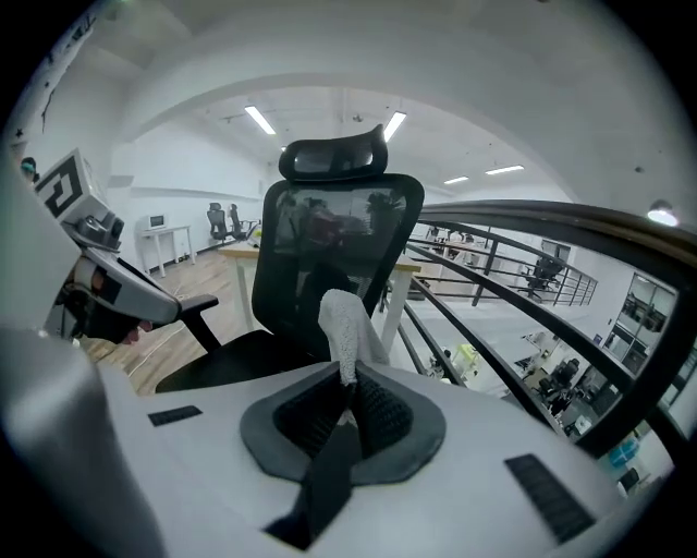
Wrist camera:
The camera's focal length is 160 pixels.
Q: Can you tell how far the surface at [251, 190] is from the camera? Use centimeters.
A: approx. 438 cm
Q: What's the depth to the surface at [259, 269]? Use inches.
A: approx. 21 in
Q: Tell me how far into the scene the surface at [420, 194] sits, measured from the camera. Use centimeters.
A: approx. 31 cm
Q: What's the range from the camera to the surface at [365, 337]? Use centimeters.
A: approx. 12 cm
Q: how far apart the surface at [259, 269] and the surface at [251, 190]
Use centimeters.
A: approx. 559 cm
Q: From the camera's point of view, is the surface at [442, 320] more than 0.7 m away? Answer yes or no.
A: yes
